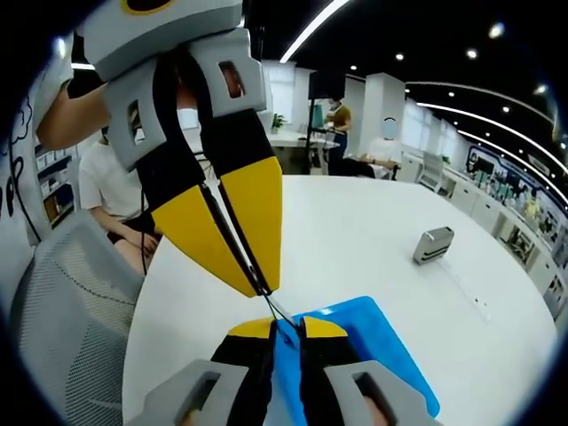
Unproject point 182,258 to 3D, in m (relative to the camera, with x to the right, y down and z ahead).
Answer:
(-0.181, 0.057, 0.289)

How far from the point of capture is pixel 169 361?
0.140 m

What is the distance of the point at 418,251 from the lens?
30.8 centimetres

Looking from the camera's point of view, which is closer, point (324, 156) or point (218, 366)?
point (218, 366)

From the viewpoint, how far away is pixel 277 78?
324.6cm

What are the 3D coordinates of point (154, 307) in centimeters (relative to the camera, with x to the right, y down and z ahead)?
(-18.4, 11.4, 19.8)

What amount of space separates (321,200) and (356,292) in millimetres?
329

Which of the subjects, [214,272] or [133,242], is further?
[133,242]

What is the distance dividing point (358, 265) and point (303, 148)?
2.135 m

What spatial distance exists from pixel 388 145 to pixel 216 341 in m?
2.369

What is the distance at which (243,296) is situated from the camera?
0.792ft

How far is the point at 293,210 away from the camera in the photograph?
465 millimetres

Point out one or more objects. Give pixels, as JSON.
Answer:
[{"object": "tweezers", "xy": [238, 232]}]

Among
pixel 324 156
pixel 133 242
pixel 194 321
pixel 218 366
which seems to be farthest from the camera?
pixel 324 156

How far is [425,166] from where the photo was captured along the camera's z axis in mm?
2035

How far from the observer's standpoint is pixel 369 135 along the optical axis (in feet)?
10.993

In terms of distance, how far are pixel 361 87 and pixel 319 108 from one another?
10.347ft

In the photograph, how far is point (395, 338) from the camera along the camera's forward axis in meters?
0.139
